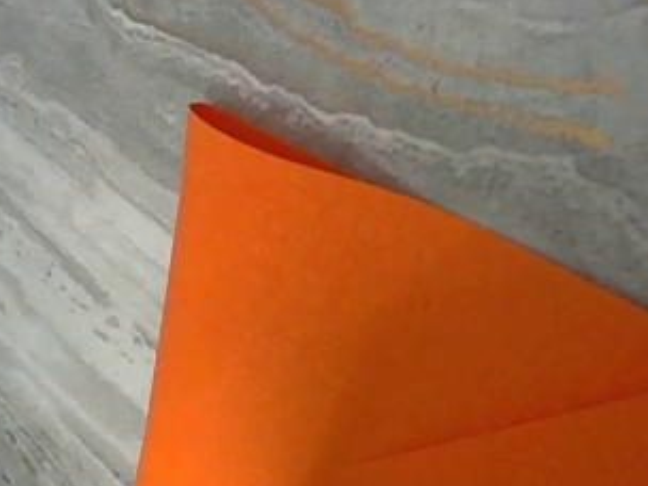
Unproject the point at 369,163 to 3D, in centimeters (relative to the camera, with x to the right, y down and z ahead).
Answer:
(0.4, -0.7, 7.4)

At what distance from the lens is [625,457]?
2.44 inches

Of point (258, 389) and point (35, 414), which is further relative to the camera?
point (35, 414)

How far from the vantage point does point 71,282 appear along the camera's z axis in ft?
0.368

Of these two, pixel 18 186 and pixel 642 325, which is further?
pixel 18 186

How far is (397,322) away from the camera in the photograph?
0.073 metres

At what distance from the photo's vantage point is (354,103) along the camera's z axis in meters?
0.074

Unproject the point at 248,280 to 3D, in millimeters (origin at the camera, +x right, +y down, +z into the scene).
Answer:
(-8, 4, 83)

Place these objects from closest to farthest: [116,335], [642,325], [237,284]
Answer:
[642,325] → [237,284] → [116,335]

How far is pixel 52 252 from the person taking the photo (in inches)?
4.49

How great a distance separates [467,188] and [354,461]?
2.9 centimetres

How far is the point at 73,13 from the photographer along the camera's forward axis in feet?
0.326

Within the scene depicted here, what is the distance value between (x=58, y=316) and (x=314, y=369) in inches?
2.04

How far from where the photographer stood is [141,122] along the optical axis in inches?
3.74

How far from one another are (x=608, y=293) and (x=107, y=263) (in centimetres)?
6.5

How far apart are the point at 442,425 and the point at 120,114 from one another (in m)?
0.052

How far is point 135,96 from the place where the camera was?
0.095 m

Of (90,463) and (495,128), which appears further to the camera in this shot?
(90,463)

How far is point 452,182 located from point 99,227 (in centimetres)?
5.3

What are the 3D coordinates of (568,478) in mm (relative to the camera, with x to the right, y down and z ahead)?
(19, 19, 65)

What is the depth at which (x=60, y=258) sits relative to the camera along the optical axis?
4.45 inches

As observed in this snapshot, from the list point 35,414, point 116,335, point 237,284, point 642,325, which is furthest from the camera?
point 35,414

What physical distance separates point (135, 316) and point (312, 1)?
0.047 m
